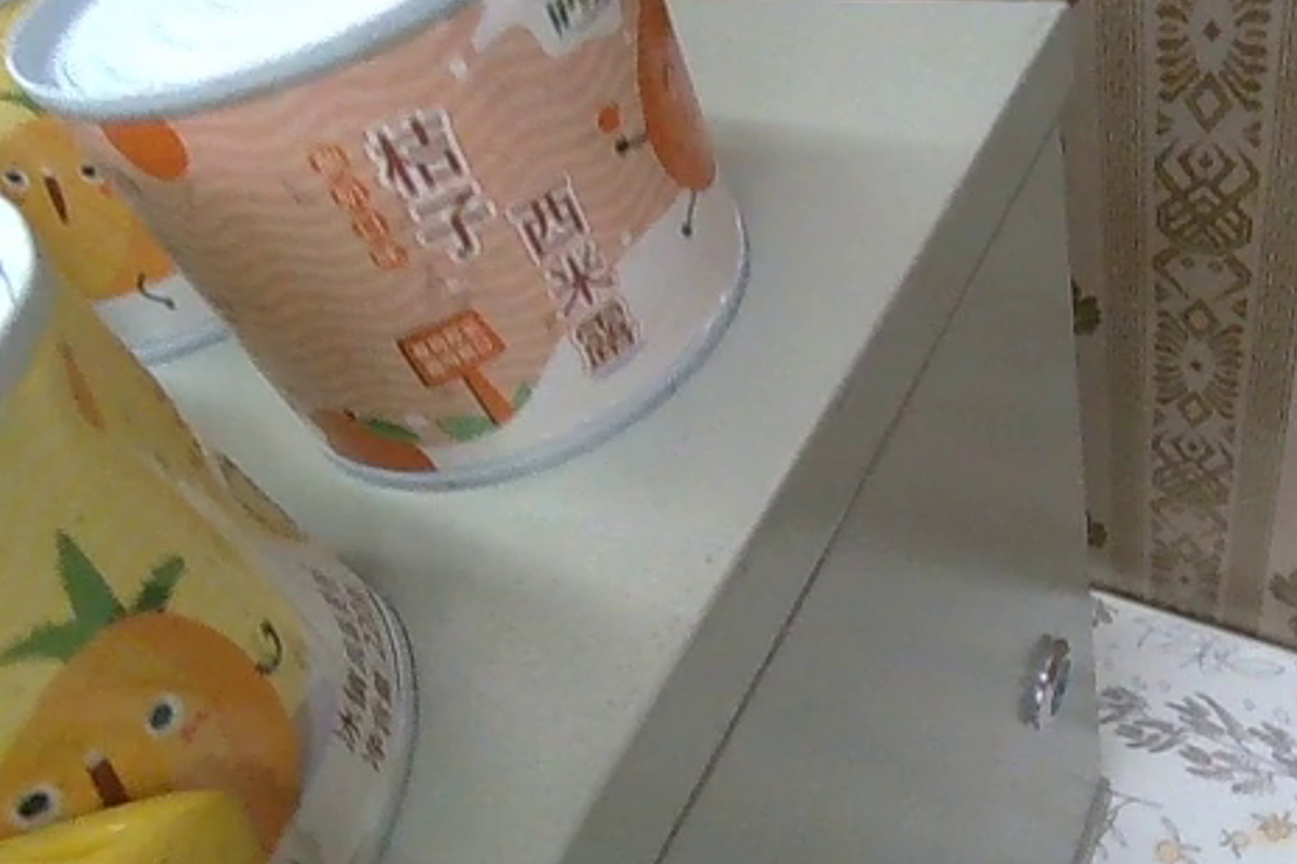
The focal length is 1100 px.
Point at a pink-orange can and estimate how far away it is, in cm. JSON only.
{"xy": [392, 171], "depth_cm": 11.6}
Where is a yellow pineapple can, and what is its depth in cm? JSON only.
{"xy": [57, 675], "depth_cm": 8.2}
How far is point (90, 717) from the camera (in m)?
0.085
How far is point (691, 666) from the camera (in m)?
0.125
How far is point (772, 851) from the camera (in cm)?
15.5
